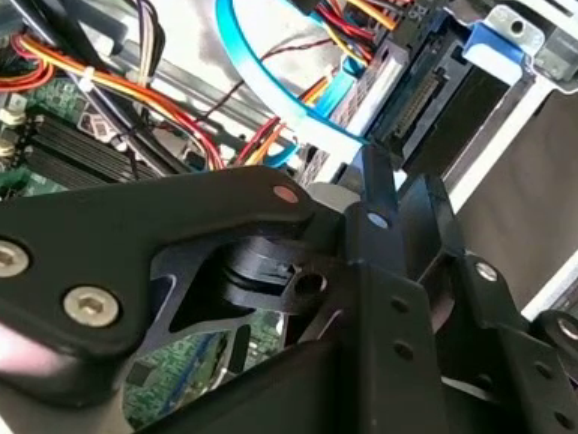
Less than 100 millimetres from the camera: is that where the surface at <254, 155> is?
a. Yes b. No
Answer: b. No
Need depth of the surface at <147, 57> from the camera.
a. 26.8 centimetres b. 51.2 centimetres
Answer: a. 26.8 centimetres
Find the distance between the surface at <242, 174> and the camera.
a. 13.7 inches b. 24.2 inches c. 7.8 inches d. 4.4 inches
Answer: d. 4.4 inches
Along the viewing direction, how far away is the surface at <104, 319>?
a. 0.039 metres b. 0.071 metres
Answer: b. 0.071 metres
